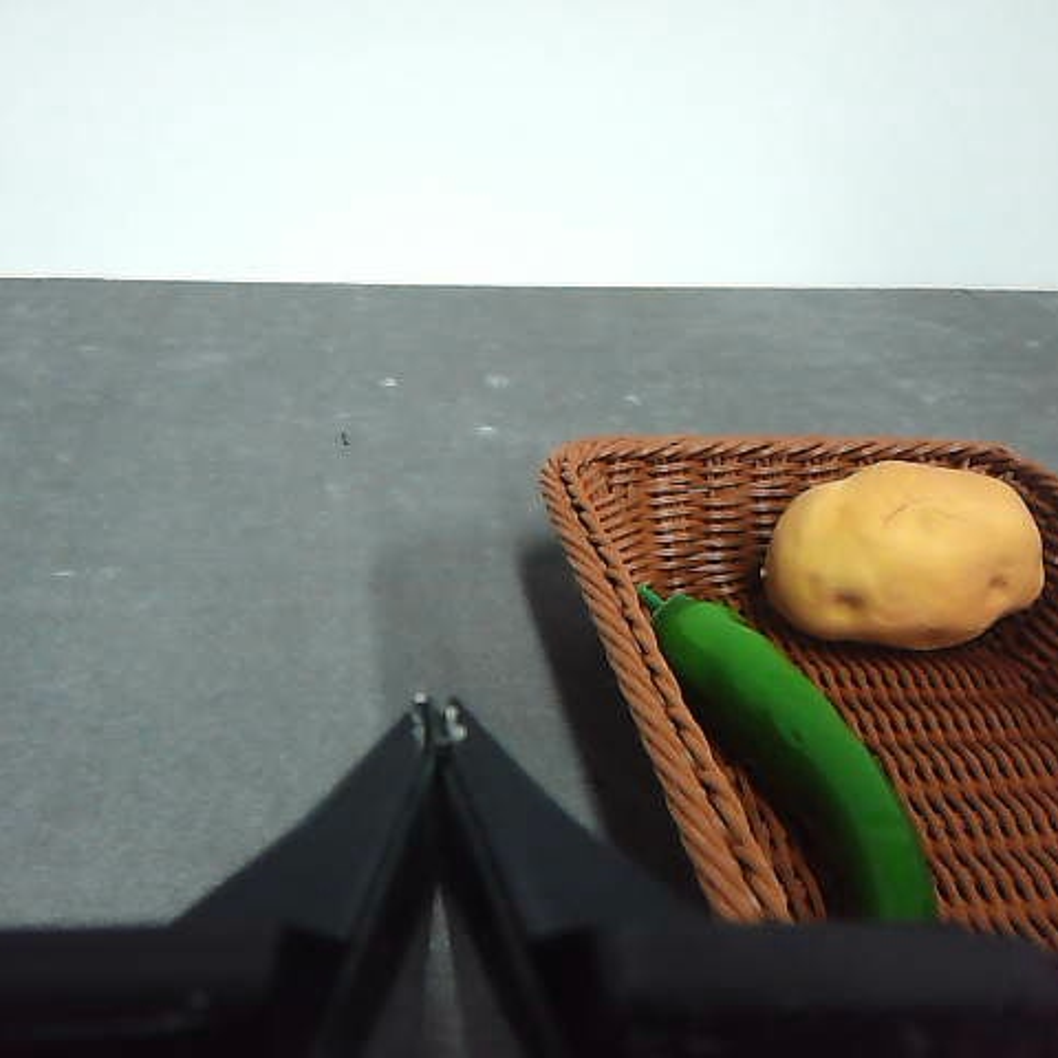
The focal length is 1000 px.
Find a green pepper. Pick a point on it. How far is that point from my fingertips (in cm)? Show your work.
Where the fingertips would meet: pixel (437, 732), depth ≈ 13.3 cm
Green pepper: pixel (796, 750), depth ≈ 27.4 cm
Forward = object depth - fingertip depth = 27.4 - 13.3 = 14.1 cm
Right of the fingertips ≈ 9.8 cm
Down from the fingertips ≈ 3.3 cm
Straight-line distance = √(forward² + right² + down²) = √(14.1² + 9.8² + 3.3²) = 17.5 cm
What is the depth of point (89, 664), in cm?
34.8
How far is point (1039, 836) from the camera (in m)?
0.284
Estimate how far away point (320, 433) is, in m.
0.524
